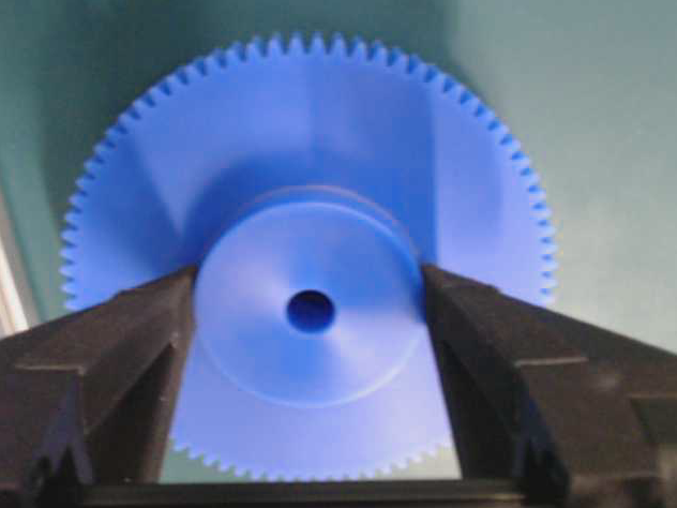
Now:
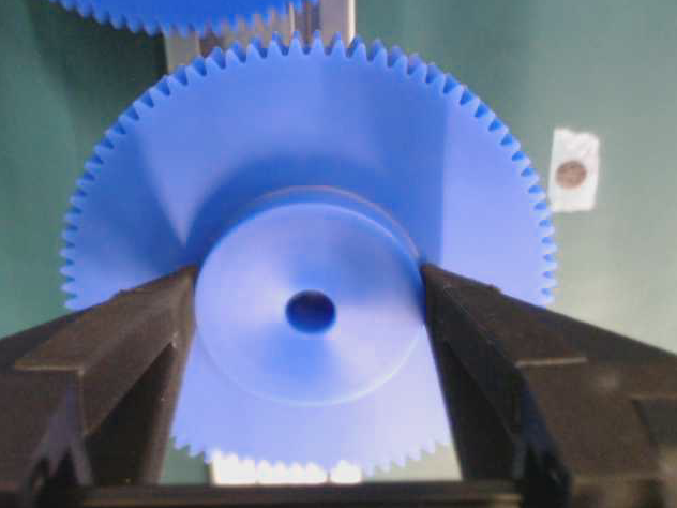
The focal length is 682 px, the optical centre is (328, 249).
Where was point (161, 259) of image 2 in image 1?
moved
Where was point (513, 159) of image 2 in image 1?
moved
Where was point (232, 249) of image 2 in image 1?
moved
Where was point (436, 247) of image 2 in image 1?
moved
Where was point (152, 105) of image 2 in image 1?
moved
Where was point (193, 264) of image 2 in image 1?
moved
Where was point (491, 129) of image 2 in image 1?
moved
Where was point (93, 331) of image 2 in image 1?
on the gripper
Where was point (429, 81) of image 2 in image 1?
moved
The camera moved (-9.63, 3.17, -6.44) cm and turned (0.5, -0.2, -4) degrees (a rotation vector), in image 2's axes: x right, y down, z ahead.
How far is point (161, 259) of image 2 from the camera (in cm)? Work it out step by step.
In image 1: it moved, so can't triangulate
Estimated depth ≈ 16.6 cm
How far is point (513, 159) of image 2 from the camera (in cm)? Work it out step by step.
In image 1: it moved, so can't triangulate
Estimated depth ≈ 16.0 cm
